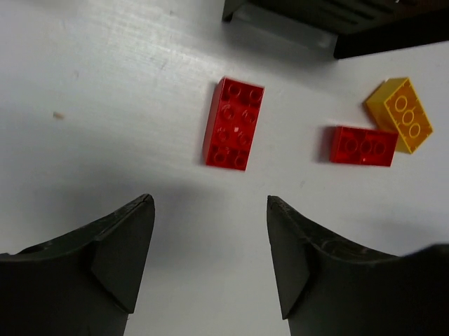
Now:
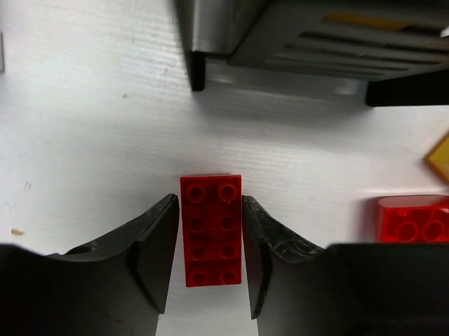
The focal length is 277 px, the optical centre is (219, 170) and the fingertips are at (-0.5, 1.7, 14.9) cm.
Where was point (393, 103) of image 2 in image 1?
[351, 55]
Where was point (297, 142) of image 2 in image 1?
[287, 76]
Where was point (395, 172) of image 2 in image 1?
[345, 110]
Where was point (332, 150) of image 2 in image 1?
[309, 87]
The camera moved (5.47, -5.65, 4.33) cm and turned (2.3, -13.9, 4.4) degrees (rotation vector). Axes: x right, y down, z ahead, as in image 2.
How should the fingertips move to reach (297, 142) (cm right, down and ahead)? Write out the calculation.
Same point in image 1: (287, 76)
Lens distortion: small
With the camera's turn undone = (287, 76) rotated by (-2.3, 13.9, -4.4) degrees = (355, 72)
Disparity in y = 72 − 142 = -70 px
Pixels from centre = 72 − 170 = -98 px
Depth = (focal length × move down − pixels from centre × move ahead) ÷ disparity = (277 × (-5.65) − (-98) × 4.33) ÷ (-70) = (-1565.05 − (-424.34)) ÷ (-70) = -1140.71 ÷ (-70) = 16.3 cm
Right of the camera = (x − centre x) × depth ÷ focal length = (297 − 219) × 16.3 ÷ 277 = 4.6 cm
Down from the camera = (y − centre y) × depth ÷ focal length = (142 − 170) × 16.3 ÷ 277 = -1.6 cm
From the fingertips = (right, down, depth) − fingertips = (4.6, -1.6, 16.3) − (-0.5, 1.7, 14.9) = (5.1, -3.3, 1.4) cm
Between the fingers? no
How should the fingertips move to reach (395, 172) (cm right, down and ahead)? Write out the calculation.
Same point in image 1: (345, 110)
Lens distortion: small
With the camera's turn undone = (345, 110) rotated by (-2.3, 13.9, -4.4) degrees = (431, 99)
Disparity in y = 99 − 172 = -73 px
Pixels from centre = 99 − 170 = -71 px
Depth = (focal length × move down − pixels from centre × move ahead) ÷ disparity = (277 × (-5.65) − (-71) × 4.33) ÷ (-73) = (-1565.05 − (-307.43)) ÷ (-73) = -1257.62 ÷ (-73) = 17.2 cm
Right of the camera ≈ 11.1 cm
Down from the camera ≈ 0.1 cm
From the fingertips = (right, down, depth) − fingertips = (11.1, 0.1, 17.2) − (-0.5, 1.7, 14.9) = (11.6, -1.6, 2.3) cm
Between the fingers? no
